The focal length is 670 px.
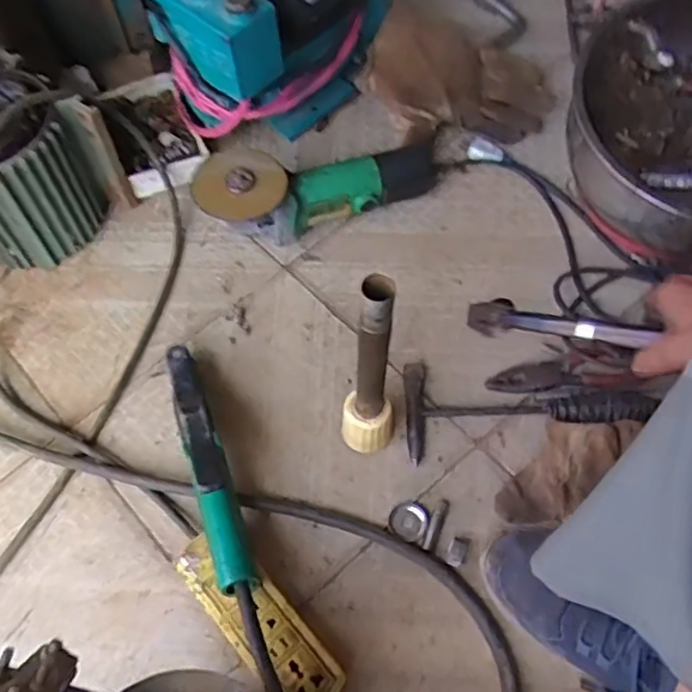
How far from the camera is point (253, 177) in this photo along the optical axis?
71.3 cm

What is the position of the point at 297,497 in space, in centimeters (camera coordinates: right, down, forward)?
(-4.7, 14.8, 64.4)

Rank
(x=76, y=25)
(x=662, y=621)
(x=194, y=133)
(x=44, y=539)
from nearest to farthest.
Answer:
(x=662, y=621) < (x=44, y=539) < (x=194, y=133) < (x=76, y=25)

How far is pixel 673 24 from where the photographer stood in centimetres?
79.4

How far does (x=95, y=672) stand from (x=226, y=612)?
0.129 meters

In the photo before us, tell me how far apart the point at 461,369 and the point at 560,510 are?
6.82 inches

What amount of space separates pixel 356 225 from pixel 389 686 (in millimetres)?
497

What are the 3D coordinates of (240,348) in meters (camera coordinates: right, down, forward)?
(-0.116, 0.004, 0.726)

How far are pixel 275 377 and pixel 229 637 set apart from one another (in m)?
0.268

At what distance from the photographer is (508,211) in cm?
82.3

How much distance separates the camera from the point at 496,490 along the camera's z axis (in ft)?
2.125

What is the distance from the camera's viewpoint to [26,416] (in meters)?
0.679

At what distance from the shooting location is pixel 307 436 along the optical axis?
679 millimetres

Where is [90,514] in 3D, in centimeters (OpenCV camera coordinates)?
(-25.1, 16.5, 63.5)

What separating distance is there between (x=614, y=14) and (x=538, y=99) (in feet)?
0.382

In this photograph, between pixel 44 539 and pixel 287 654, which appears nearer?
pixel 287 654

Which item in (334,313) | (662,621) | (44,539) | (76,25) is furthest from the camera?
(76,25)

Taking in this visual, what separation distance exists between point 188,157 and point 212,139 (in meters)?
0.036

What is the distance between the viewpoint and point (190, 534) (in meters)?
0.621

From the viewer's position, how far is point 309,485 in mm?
652

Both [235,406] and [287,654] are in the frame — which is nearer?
[287,654]

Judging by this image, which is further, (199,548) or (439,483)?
(439,483)

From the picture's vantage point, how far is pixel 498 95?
87.1cm
